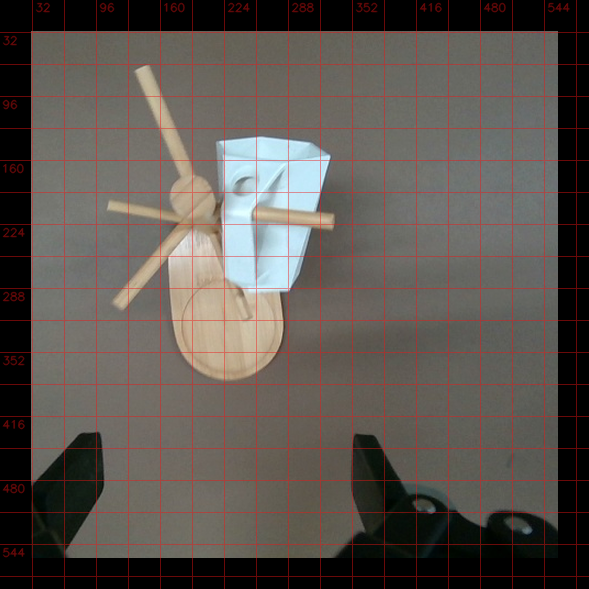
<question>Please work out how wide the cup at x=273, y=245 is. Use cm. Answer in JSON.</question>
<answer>{"estimate_cm": 6}</answer>
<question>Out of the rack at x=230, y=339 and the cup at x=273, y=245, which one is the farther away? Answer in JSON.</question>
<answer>{"estimate": "rack"}</answer>
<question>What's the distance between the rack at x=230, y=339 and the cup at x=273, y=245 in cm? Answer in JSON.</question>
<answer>{"estimate_cm": 27}</answer>
